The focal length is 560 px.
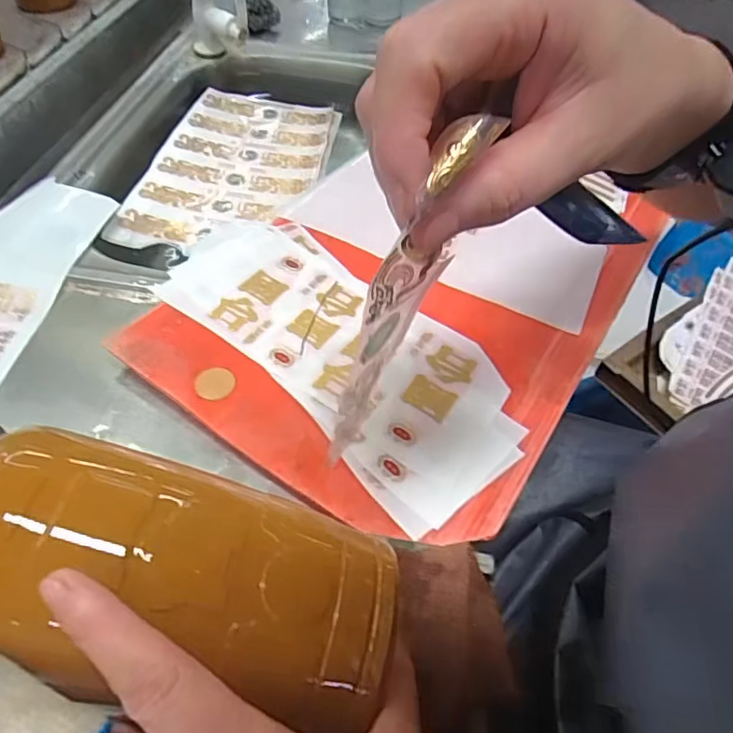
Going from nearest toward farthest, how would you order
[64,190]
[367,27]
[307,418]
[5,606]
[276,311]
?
[5,606] < [307,418] < [276,311] < [64,190] < [367,27]

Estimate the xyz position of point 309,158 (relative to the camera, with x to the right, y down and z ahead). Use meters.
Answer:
(-0.066, -0.238, 0.610)

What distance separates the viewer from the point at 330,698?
0.211m

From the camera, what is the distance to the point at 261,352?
0.386 m

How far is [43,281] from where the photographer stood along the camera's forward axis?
0.436 meters

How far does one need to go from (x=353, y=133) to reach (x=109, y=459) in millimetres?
572

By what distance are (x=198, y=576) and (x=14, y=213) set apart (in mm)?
441

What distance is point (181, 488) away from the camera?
0.741 feet

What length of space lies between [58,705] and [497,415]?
0.894ft

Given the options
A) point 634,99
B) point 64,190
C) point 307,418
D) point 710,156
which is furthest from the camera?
point 64,190

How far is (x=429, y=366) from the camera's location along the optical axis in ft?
1.274

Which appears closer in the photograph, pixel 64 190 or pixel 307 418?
pixel 307 418

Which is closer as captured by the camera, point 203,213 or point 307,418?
point 307,418

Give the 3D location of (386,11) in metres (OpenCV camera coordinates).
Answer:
(0.029, -0.522, 0.763)

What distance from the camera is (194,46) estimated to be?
2.210 feet

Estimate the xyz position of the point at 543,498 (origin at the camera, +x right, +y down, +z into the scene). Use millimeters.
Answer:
(128, 93, 427)

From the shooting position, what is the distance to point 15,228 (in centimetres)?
47.5

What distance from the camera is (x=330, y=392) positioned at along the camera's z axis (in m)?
0.372

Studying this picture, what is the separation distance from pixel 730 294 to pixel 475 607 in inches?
30.32

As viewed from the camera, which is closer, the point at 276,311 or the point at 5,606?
the point at 5,606

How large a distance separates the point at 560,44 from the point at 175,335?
31.5 centimetres

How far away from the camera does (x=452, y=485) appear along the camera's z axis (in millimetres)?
342

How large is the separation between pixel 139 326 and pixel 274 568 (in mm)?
242
